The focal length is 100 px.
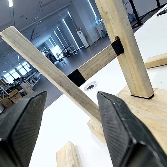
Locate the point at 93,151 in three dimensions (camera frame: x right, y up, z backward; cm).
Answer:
(1.8, -12.5, -19.1)

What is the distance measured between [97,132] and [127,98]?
0.095 m

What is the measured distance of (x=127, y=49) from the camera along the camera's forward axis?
0.576 ft

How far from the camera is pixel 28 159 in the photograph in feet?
0.201

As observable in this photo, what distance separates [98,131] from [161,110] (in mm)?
103

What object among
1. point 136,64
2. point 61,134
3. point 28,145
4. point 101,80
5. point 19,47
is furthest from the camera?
point 101,80

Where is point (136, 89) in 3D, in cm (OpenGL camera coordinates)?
(9.7, -1.2, -20.6)

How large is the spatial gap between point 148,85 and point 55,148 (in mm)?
237

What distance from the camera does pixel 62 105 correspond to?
406mm

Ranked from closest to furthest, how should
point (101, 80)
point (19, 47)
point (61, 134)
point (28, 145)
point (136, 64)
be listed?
point (28, 145), point (19, 47), point (136, 64), point (61, 134), point (101, 80)

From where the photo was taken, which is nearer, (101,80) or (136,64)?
(136,64)

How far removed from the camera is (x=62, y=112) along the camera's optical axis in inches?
14.40

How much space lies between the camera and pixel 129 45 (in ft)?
0.558

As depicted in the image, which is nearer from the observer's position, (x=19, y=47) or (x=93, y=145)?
(x=19, y=47)

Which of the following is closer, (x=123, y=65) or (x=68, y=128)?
(x=123, y=65)

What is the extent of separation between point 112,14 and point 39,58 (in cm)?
12.4

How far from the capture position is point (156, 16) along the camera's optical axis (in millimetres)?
787

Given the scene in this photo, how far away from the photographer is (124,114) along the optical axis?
0.063m

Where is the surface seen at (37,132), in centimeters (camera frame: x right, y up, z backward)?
(-3.5, -3.7, -7.5)

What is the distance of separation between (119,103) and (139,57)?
5.36 inches

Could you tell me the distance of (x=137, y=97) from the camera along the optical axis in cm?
21.4

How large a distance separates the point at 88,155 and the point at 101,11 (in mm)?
246

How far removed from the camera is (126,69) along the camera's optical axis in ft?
0.647
